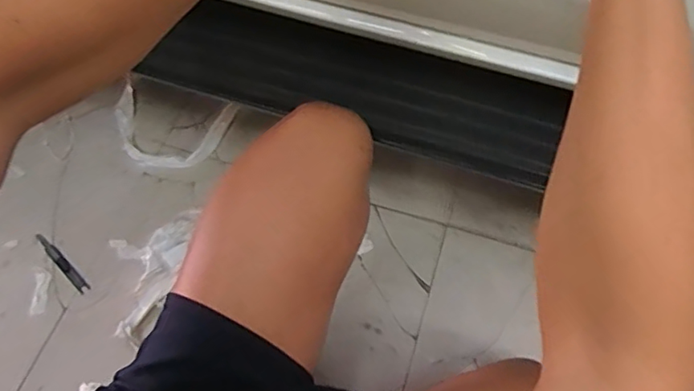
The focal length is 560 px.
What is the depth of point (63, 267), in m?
1.026
